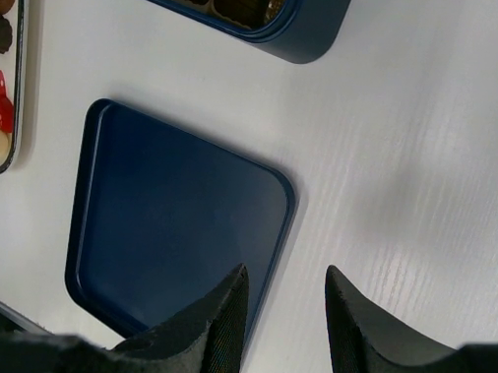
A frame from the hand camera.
Input: With the camera turning rightward, would whatever is at the centre of the current view leave the shot later or earlier than the blue lid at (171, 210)?
Output: later
Input: For the strawberry-print tray at (1, 70) to come late in a sideways sweep across the picture, which side should the sweep start on, right or left?
Output: right
